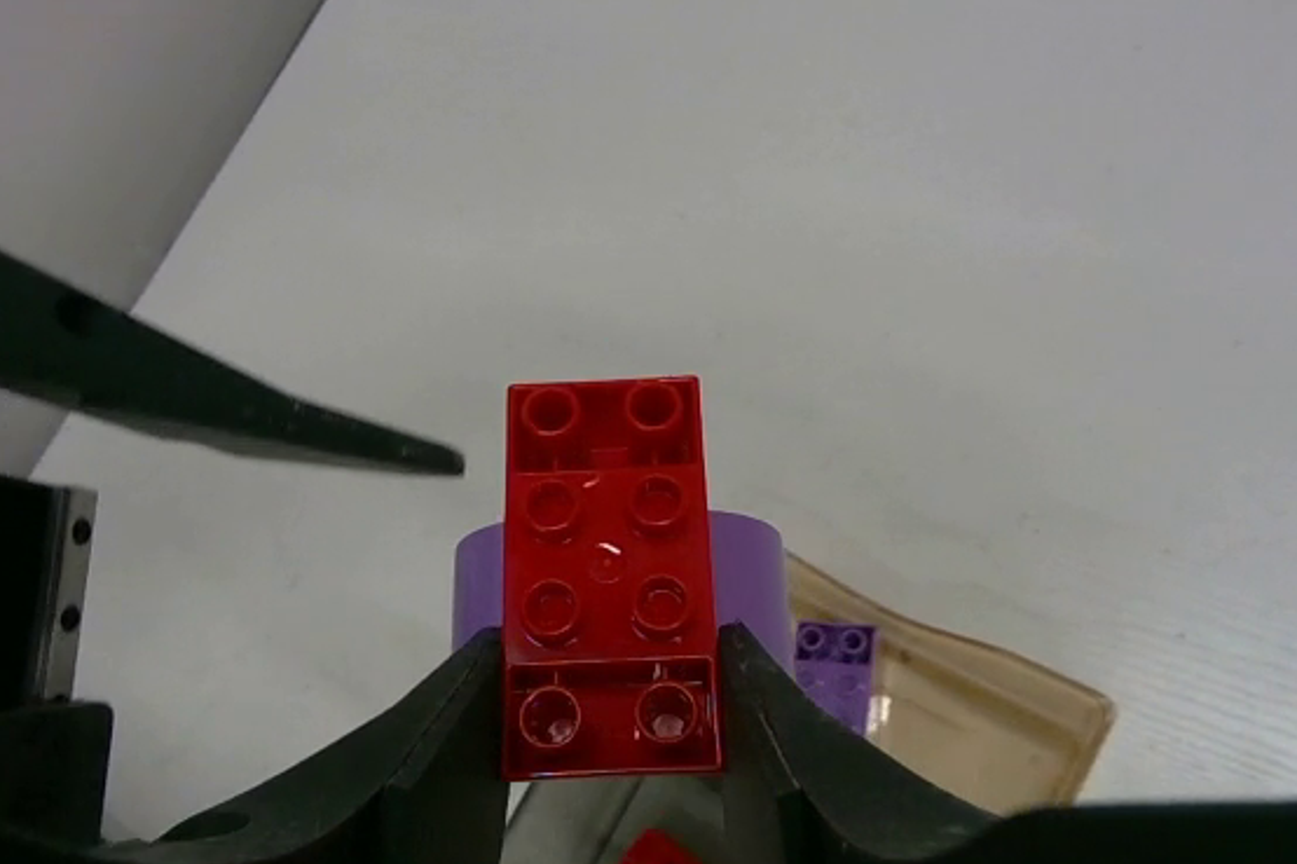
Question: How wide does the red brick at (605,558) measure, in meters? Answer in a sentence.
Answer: A grasp on the red brick at (605,558) requires a jaw opening of about 0.03 meters.

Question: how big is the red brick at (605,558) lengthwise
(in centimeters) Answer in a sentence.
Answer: The actual length of the red brick at (605,558) is close to 6 centimeters.

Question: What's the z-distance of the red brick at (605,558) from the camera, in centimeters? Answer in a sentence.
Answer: The distance between the lens and the red brick at (605,558) is 14 centimeters.

